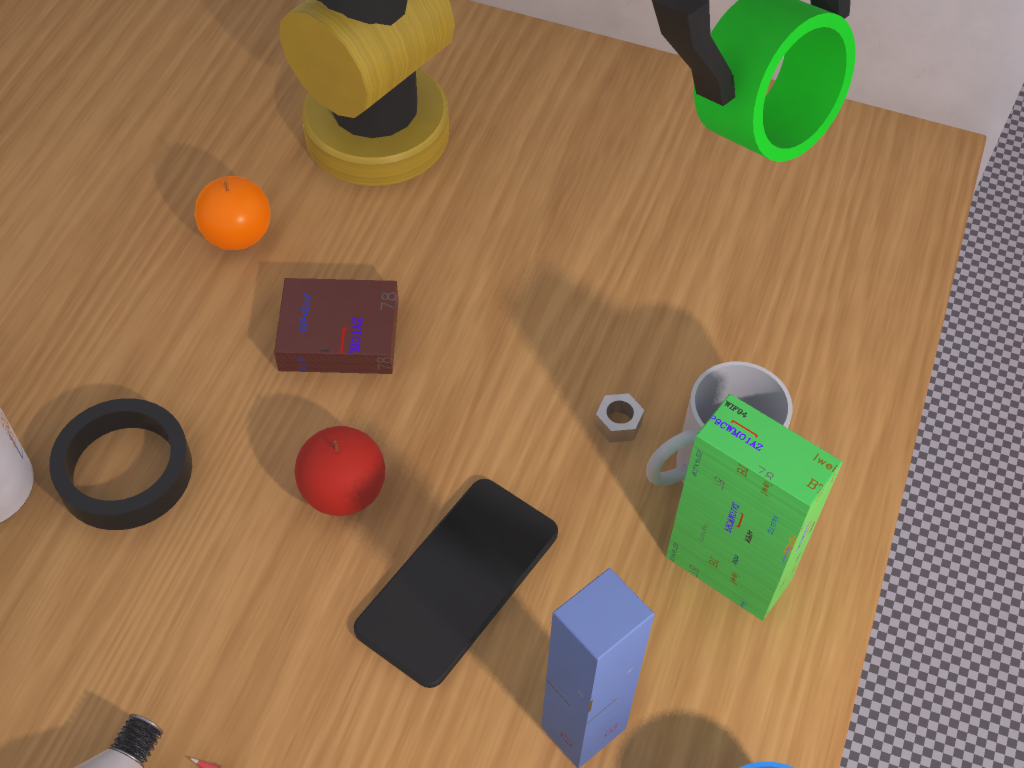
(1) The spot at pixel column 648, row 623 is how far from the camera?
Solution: It's roughly 76.1 centimetres from the lens.
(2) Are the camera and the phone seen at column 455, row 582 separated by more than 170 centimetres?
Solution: Nope
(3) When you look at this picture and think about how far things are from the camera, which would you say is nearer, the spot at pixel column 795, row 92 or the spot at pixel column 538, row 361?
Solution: The spot at pixel column 795, row 92 is closer.
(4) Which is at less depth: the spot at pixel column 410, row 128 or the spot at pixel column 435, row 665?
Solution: The spot at pixel column 435, row 665.
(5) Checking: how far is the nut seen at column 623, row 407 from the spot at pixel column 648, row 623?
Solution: Close to 30.5 centimetres.
